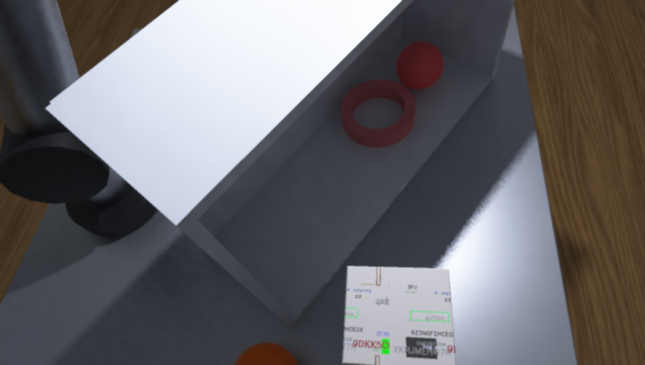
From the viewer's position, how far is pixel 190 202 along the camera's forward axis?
0.238 metres

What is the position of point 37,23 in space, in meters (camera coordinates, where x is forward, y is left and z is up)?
(0.354, 0.244, 0.136)

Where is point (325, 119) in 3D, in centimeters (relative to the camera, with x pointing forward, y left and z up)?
(61.3, -0.4, 9.3)

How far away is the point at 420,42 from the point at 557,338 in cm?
39.8

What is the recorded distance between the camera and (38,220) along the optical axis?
143.1 cm

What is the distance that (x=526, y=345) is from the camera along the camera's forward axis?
0.431m

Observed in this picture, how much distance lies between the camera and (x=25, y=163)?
43.7cm

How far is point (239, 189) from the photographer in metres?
0.536

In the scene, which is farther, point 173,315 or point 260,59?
point 173,315

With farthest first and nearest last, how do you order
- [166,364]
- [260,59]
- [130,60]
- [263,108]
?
[166,364], [130,60], [260,59], [263,108]

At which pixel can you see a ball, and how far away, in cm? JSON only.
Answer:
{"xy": [420, 65], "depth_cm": 56.0}

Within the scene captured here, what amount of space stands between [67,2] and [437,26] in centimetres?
221.9

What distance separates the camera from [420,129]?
576mm

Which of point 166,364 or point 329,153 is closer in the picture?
point 166,364

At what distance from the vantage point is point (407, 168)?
1.800 ft

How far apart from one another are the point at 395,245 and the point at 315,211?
110 millimetres

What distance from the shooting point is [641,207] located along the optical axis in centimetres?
112.4

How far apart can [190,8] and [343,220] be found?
300 millimetres
